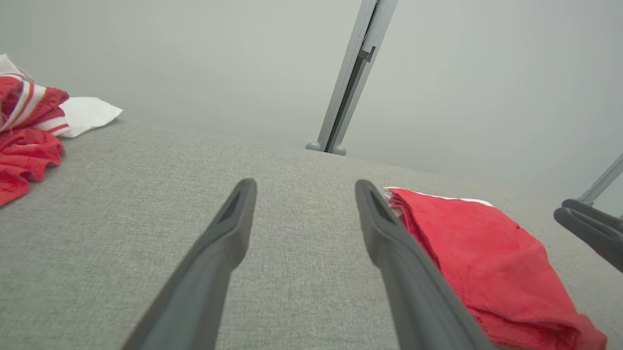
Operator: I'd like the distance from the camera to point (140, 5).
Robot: Approx. 49.5 cm.
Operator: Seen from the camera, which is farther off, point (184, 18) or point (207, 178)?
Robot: Point (184, 18).
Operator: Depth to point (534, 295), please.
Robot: Approx. 20.5 cm.
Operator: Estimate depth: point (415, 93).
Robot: Approx. 67.8 cm.
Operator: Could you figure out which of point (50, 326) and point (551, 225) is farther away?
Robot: Point (551, 225).
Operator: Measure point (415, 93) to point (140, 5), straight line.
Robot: Approx. 64.5 cm.
